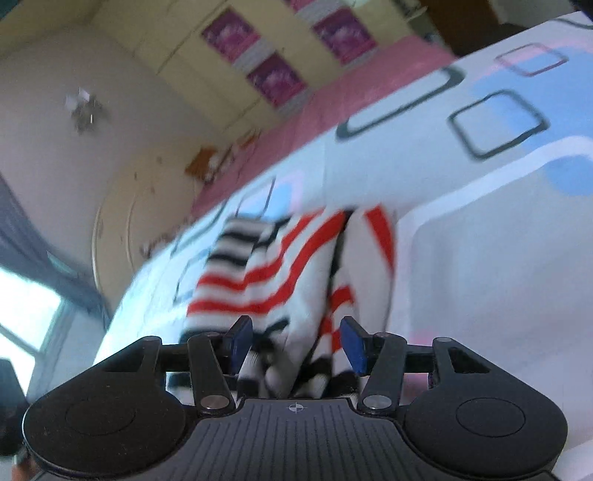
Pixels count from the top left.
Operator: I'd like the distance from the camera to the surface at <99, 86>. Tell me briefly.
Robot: The surface at <99, 86> sits about 1.489m away.
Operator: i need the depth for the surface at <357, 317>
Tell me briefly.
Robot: I'd say 0.207m.
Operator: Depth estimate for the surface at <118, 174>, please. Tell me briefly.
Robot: Its depth is about 1.477m.
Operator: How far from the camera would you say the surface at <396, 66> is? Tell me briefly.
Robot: 1.107m or so.
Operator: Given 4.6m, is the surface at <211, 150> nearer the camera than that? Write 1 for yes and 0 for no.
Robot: 1
